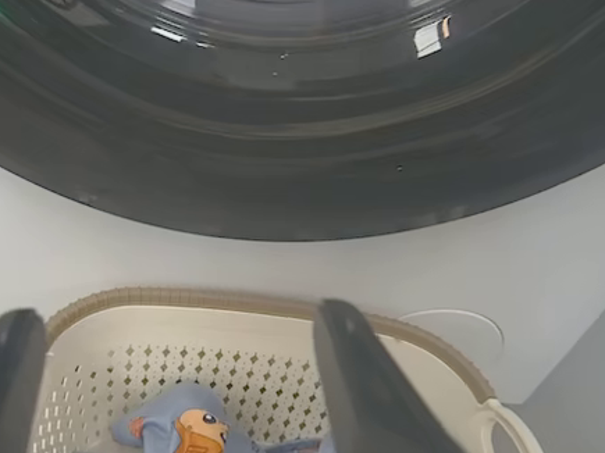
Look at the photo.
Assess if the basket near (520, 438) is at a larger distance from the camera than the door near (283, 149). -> Yes.
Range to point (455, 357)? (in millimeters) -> Roughly 446 millimeters.
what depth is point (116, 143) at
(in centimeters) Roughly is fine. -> Roughly 32 centimeters.
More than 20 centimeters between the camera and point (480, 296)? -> Yes.
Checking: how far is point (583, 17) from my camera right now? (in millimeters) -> Roughly 308 millimeters.
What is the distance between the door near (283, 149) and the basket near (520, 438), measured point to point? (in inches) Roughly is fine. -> Roughly 8 inches.
